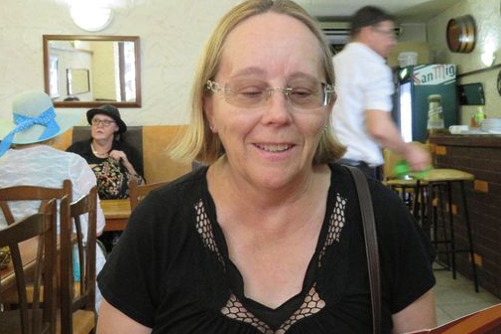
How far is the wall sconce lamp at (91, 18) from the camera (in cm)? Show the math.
Edge pixels: (69, 15), (113, 17)
Physical span ≈ 36.5 cm
Apparent span = sqrt((113 - 69)^2 + (17 - 15)^2) = 44 px
Focal length ≈ 610 px
Depth = focal length * physical span / apparent span = 610 * 36.5 / 44 = 506.0 cm
